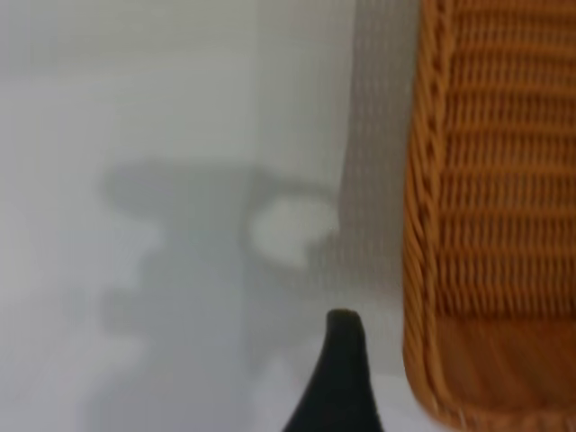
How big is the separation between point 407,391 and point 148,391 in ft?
0.51

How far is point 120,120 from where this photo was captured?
0.32 metres

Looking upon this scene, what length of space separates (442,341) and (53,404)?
22.0 cm

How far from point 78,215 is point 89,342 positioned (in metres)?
0.07

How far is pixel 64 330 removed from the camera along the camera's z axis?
12.37 inches

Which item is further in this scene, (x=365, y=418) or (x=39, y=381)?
(x=39, y=381)

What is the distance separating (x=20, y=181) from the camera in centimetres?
31.1

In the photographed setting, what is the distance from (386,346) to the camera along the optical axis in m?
0.34

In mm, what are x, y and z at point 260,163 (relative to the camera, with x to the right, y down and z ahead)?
(-20, -35, 328)

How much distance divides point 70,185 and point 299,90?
143 mm

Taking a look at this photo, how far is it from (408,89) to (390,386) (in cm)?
18.2

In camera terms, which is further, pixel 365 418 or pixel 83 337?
pixel 83 337

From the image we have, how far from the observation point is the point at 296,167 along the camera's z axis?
331 mm

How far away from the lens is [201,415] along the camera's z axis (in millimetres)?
324

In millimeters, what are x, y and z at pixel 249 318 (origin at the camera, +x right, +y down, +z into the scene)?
(-26, 57, 328)

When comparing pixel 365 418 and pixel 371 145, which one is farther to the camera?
pixel 371 145

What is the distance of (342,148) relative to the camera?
13.16 inches

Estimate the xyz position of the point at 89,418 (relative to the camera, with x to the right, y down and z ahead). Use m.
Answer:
(-0.116, 0.111, 0.316)

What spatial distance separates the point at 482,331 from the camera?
31.8 centimetres

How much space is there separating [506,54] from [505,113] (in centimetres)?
3.6

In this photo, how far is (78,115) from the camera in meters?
0.32
